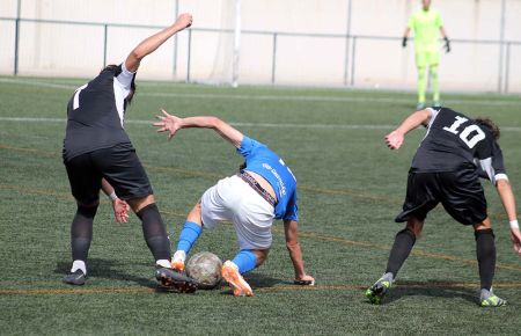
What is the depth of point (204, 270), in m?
16.805
